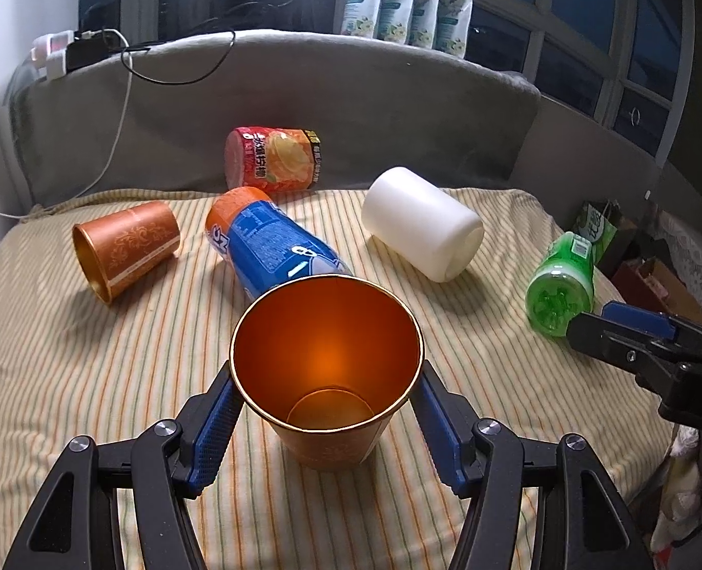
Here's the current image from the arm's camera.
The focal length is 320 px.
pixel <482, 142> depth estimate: 44.9 centimetres.
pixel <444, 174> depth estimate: 47.5 centimetres.
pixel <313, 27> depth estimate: 36.0 centimetres.
